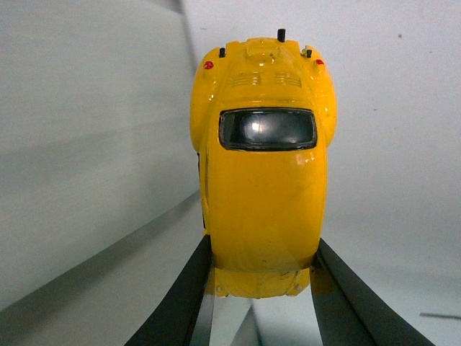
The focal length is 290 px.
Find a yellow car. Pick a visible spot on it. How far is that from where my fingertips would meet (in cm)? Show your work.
Where the fingertips would meet: pixel (255, 237), depth ≈ 10.2 cm
Yellow car: pixel (263, 104), depth ≈ 7.8 cm
Forward = object depth − fingertip depth = 7.8 − 10.2 = -2.4 cm
Right of the fingertips ≈ 0.0 cm
Down from the fingertips ≈ -4.1 cm
Straight-line distance = √(forward² + right² + down²) = √((-2.4)² + 0.0² + (-4.1)²) = 4.8 cm
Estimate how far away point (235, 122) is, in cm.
7.8
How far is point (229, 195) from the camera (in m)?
0.080
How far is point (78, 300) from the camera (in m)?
0.120
